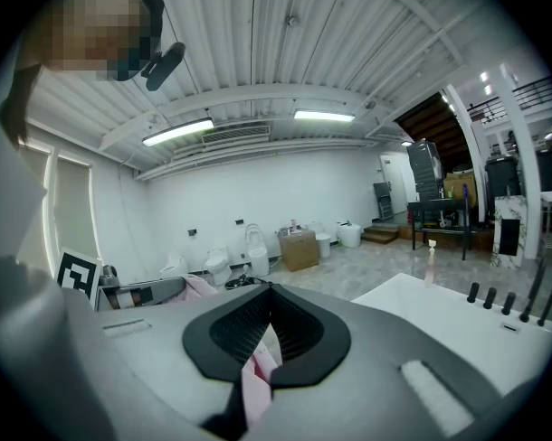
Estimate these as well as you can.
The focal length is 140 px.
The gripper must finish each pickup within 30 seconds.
Estimate the true distance between the cloth @ (197,284) and the spot at pixel (355,126). Report lengths in feet. -> 13.3
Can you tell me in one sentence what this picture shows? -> It is a wide fisheye view of a white-walled room with a ribbed ceiling, several toilets along the far wall and a white tub-like basin on the right, seen over a grey and black gripper.
Please identify which of the spot at pixel (347,129) and the cloth @ (197,284) is nearest the camera. -> cloth @ (197,284)
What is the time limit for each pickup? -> Each pickup must be finished within 30 seconds.
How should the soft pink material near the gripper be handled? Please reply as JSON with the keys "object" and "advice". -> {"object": "soft pink material", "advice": "Grip it gently and lift it slowly so it does not snag or tear."}
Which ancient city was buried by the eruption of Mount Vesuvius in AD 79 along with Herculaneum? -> Pompeii was buried by that eruption.
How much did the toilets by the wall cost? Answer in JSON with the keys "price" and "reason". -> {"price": null, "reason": "The price can't be told from the photo."}
